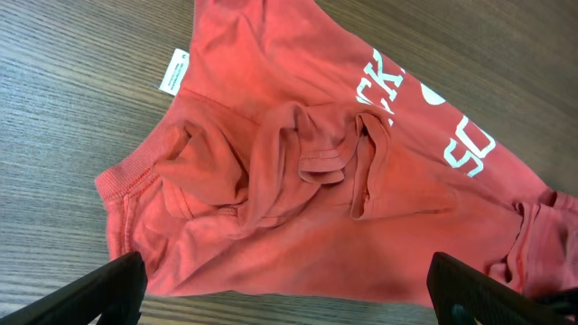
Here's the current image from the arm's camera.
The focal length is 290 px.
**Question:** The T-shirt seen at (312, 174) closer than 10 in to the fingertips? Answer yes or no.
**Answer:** yes

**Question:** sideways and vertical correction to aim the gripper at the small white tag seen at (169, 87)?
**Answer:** left 3.3 in, up 1.2 in

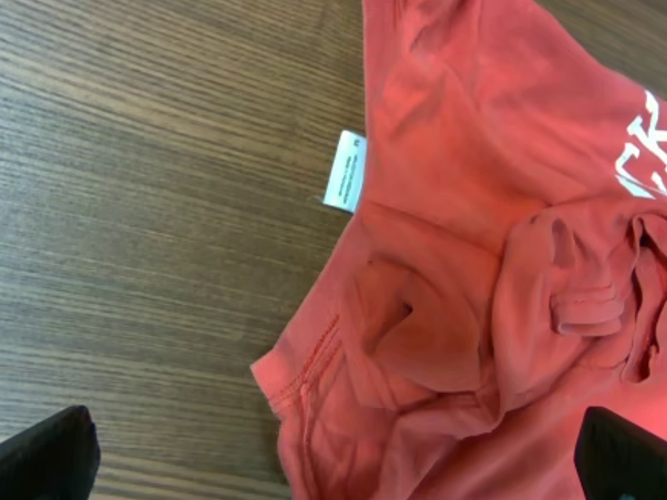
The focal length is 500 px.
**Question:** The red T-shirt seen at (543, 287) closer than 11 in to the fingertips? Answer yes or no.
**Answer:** yes

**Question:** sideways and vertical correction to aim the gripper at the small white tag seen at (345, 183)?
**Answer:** right 0.1 in, up 0.2 in

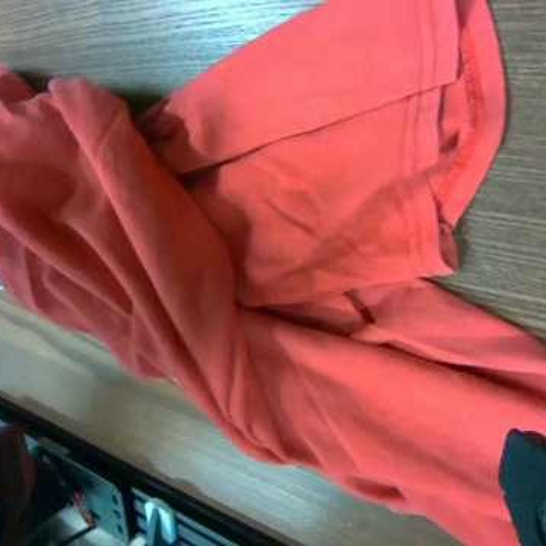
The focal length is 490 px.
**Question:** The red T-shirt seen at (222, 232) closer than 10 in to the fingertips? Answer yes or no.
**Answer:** yes

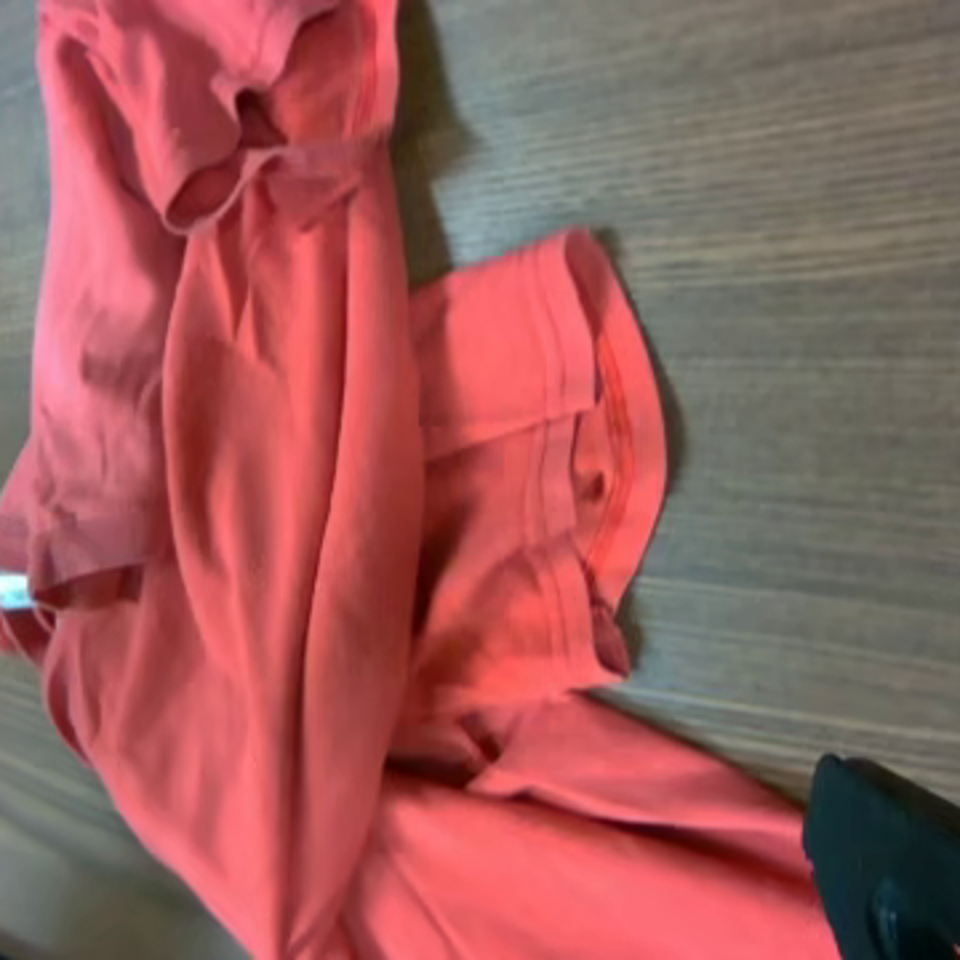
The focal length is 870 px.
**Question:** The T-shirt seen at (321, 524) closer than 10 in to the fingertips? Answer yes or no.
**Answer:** yes

